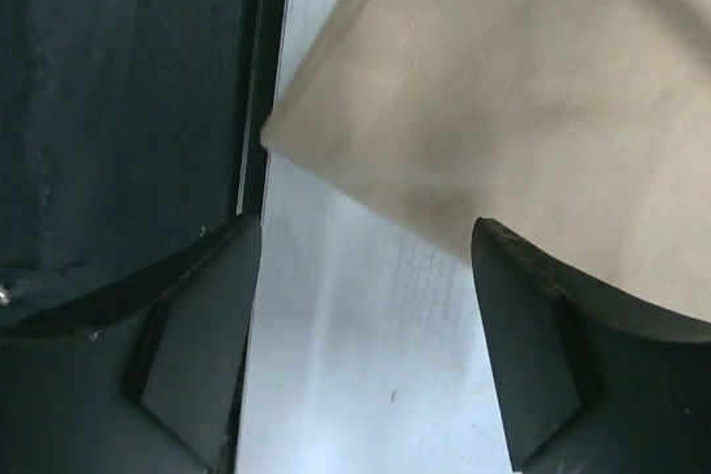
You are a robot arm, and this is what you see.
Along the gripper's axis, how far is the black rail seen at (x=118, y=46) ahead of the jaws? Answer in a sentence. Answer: Depth-wise, along the approach, the black rail seen at (x=118, y=46) lies in front of the fingers by 3.8 cm.
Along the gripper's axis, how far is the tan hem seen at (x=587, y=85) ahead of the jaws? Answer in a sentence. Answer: Depth-wise, along the approach, the tan hem seen at (x=587, y=85) lies in front of the fingers by 3.2 cm.
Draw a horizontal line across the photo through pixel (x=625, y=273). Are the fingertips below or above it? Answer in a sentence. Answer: The fingertips appear above pixel (x=625, y=273) in the photo.
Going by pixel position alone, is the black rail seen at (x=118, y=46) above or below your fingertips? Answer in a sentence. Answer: The black rail seen at (x=118, y=46) appears above the fingertips in the shot.
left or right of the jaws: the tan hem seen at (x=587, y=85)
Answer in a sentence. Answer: With the gripper as reference, the tan hem seen at (x=587, y=85) sits to the right.
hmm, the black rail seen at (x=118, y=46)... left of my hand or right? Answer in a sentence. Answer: With the gripper as reference, the black rail seen at (x=118, y=46) sits to the left.
